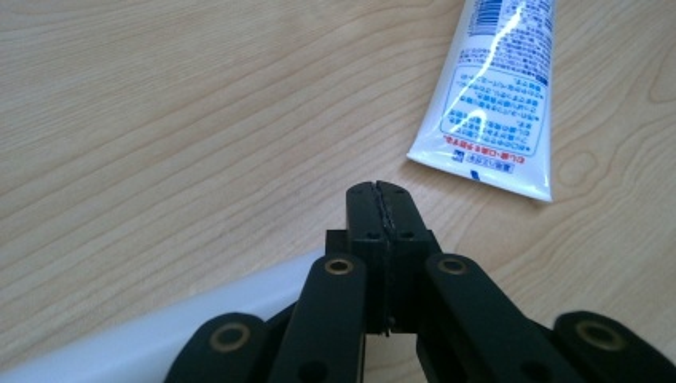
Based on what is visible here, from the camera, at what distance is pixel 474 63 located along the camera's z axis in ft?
0.496

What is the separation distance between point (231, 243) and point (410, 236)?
0.263ft

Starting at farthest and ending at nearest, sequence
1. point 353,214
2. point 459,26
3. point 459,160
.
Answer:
point 459,26
point 459,160
point 353,214

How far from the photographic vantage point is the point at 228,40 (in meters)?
0.180

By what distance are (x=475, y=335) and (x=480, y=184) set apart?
11.1cm

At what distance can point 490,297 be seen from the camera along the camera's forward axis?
62 mm

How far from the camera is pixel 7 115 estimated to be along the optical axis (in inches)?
6.05

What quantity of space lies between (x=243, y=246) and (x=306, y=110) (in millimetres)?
70

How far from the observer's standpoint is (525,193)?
0.465 ft

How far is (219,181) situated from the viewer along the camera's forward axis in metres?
0.146

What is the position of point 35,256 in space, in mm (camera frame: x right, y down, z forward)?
(-114, 24, 129)

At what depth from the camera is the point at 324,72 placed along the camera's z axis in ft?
0.572

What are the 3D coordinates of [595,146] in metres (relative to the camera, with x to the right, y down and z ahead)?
(0.124, -0.022, 0.165)

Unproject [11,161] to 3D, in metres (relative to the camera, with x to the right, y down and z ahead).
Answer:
(-0.137, -0.013, 0.144)

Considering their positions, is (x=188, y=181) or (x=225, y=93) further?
(x=225, y=93)

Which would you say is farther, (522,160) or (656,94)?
(656,94)

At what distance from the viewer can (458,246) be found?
140mm

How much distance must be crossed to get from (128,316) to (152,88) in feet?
0.340

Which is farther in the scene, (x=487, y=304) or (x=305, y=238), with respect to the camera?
(x=305, y=238)

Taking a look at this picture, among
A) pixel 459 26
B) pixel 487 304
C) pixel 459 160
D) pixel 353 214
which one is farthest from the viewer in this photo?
pixel 459 26

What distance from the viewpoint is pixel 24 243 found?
131 millimetres

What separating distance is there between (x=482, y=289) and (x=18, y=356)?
0.484ft

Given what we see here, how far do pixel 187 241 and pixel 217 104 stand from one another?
0.067 meters
